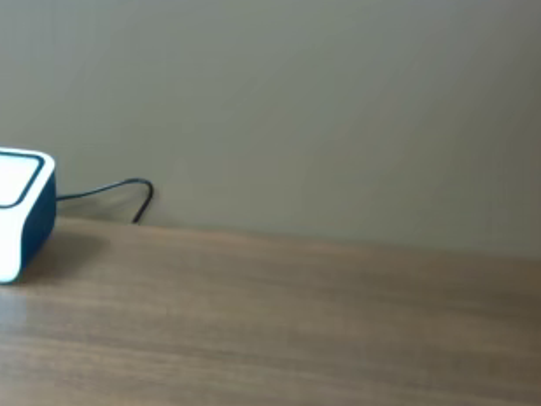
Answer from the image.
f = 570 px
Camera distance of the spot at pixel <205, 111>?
Looks like 60.8 cm.
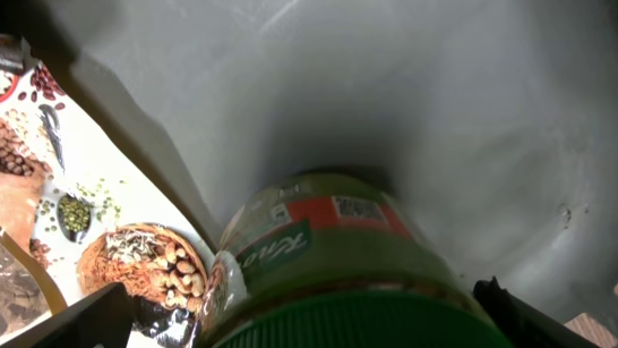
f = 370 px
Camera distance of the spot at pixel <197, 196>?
Looks like 11.7 cm.
